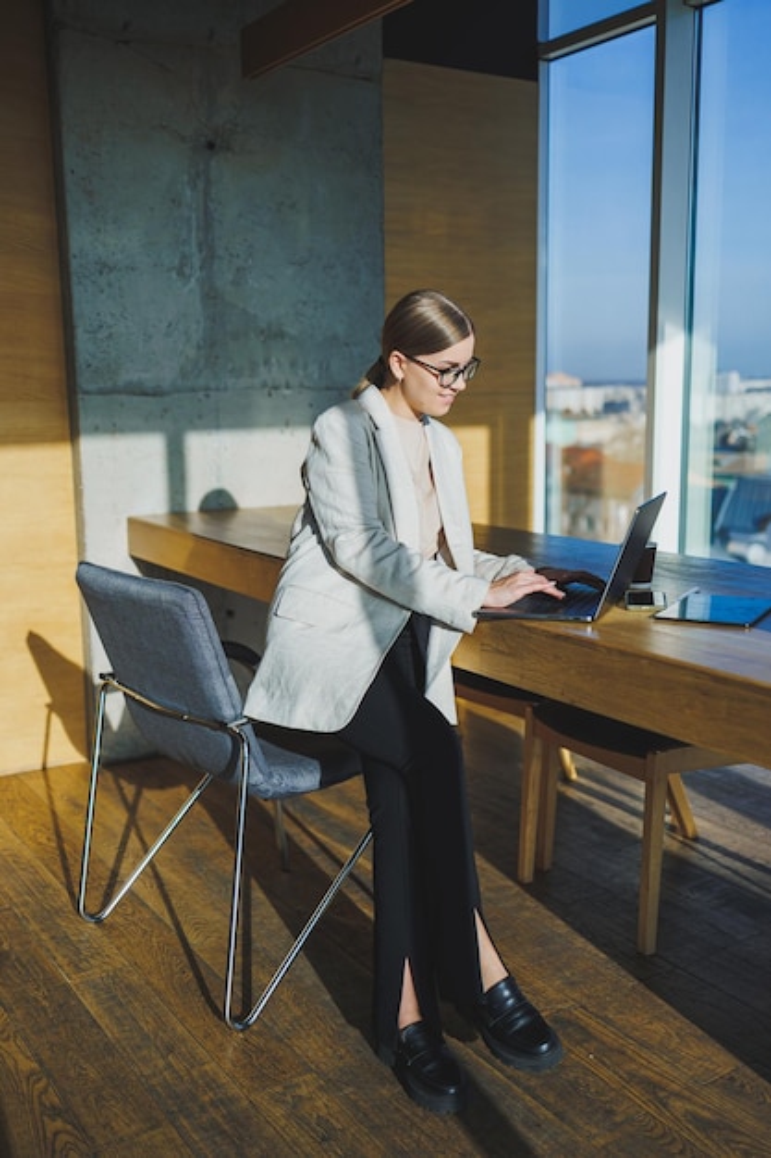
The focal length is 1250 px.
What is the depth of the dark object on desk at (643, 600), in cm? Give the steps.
Opposite edges: (624, 597), (667, 599)
True size ≈ 9.2 cm
Apparent size = √((667 − 624)² + (599 − 597)²) = 43 px
Distance from the camera = focal length × true size / apparent size = 1250 × 9.2 / 43 = 267.4 cm
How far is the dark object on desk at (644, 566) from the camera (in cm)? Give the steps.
Opposite edges: (654, 543), (638, 585)
True size ≈ 10.3 cm
Apparent size = √((654 − 638)² + (585 − 543)²) = 45 px
Distance from the camera = focal length × true size / apparent size = 1250 × 10.3 / 45 = 286.1 cm
